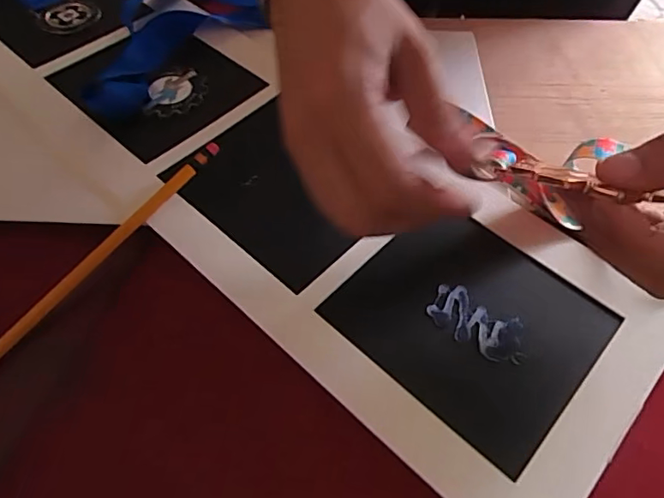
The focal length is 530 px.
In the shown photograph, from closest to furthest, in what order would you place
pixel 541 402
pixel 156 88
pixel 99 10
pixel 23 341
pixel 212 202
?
1. pixel 541 402
2. pixel 23 341
3. pixel 212 202
4. pixel 156 88
5. pixel 99 10

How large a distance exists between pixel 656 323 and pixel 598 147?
0.107 metres

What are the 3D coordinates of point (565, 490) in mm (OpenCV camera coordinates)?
(96, 99, 217)

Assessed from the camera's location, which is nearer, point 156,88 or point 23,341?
point 23,341

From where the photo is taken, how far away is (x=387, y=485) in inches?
9.19

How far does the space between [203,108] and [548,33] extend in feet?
0.883

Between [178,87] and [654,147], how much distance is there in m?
0.286

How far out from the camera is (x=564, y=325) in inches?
10.34

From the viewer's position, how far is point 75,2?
0.415 metres

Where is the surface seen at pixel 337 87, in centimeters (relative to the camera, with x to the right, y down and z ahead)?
(0.3, -6.3, 20.5)

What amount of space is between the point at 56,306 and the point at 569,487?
25.7cm

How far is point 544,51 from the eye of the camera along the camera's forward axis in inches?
15.42

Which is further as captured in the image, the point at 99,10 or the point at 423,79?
the point at 99,10

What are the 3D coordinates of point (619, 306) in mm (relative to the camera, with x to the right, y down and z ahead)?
(147, 29, 266)

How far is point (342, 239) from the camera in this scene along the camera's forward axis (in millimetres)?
338

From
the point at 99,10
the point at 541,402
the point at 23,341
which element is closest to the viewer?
the point at 541,402

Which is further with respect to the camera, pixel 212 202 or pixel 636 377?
pixel 212 202

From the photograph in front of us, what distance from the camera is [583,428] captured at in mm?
233

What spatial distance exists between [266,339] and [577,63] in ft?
1.003

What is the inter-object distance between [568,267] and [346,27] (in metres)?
0.170

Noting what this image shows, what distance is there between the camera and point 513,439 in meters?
0.233

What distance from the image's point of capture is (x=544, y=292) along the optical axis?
27.2 cm

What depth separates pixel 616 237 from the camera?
204 millimetres
